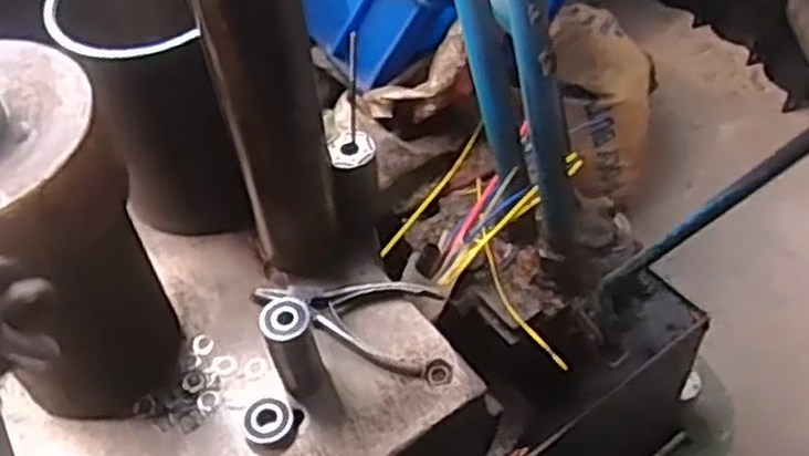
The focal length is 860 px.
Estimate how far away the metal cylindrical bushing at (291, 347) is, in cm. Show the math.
Edge pixels: (277, 298), (308, 397)
Real span across the view ~ 7.0 cm
Span in pixels = sqrt((308 - 277)**2 + (397 - 298)**2) = 104 px
Depth = focal length * real span / span in pixels = 860 * 7.0 / 104 = 57.9 cm
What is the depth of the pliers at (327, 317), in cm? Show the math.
Edge pixels: (259, 317), (450, 365)
Real span across the view ~ 14.4 cm
Span in pixels = sqrt((450 - 259)**2 + (365 - 317)**2) = 197 px
Depth = focal length * real span / span in pixels = 860 * 14.4 / 197 = 62.9 cm
